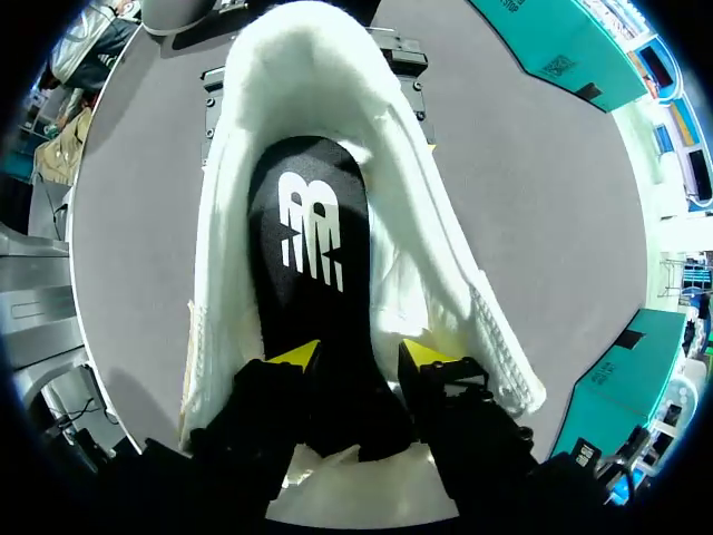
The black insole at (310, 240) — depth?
The black insole at (310, 240) sits about 10.9 cm away.

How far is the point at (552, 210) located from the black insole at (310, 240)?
Close to 21.6 cm.

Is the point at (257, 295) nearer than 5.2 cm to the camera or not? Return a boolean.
False

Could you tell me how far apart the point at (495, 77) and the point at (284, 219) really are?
Around 25.4 cm.

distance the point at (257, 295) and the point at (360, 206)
That's roughly 6.7 cm.

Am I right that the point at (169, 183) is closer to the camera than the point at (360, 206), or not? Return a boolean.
False

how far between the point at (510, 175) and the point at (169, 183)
Around 28.5 cm.

